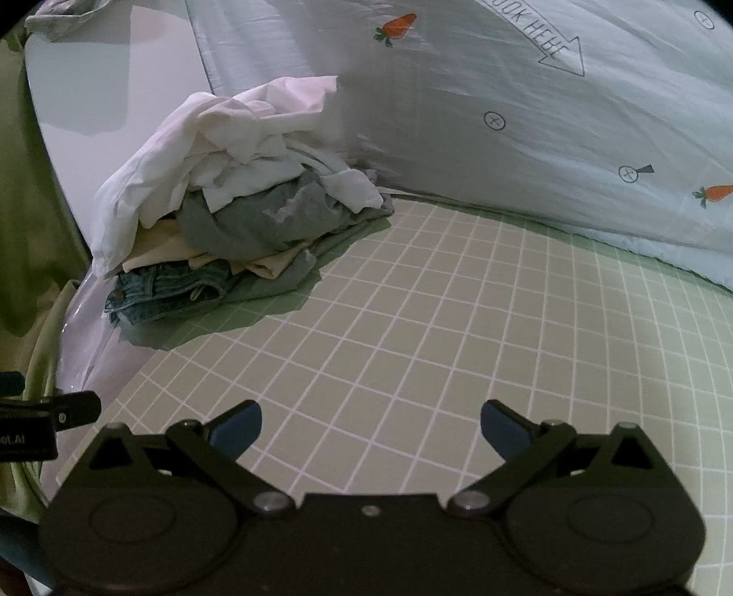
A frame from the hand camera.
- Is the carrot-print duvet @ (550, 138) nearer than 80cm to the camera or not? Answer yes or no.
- Yes
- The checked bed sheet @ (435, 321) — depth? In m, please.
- 0.347m
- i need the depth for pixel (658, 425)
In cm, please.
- 21.7cm
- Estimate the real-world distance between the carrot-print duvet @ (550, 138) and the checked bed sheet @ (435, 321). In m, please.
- 0.252m
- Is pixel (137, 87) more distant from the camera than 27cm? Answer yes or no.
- Yes
